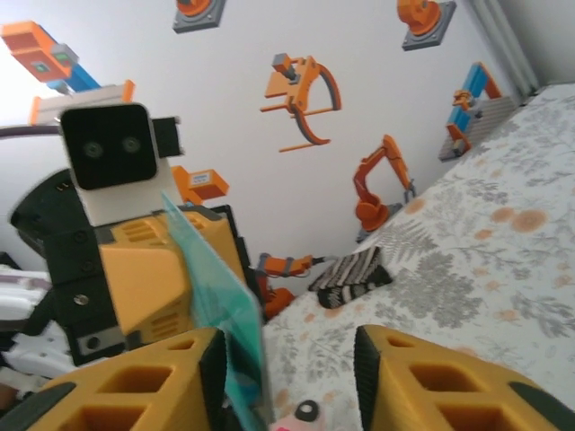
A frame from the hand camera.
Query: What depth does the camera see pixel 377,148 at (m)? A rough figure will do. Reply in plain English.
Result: Maybe 0.72 m.
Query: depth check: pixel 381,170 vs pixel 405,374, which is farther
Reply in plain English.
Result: Pixel 381,170, I'd say.
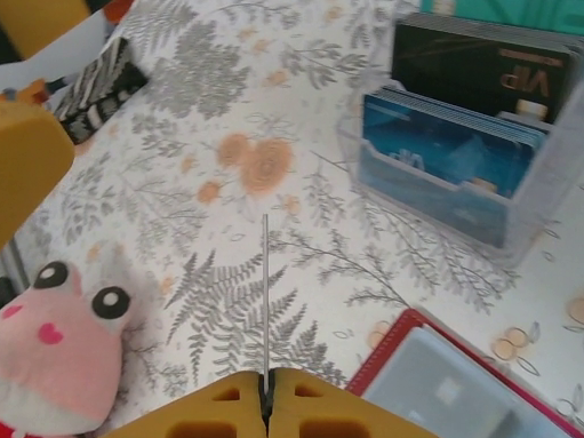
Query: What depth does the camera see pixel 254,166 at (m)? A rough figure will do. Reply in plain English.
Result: Maybe 0.34 m.
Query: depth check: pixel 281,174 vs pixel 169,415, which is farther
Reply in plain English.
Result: Pixel 281,174, I'd say.
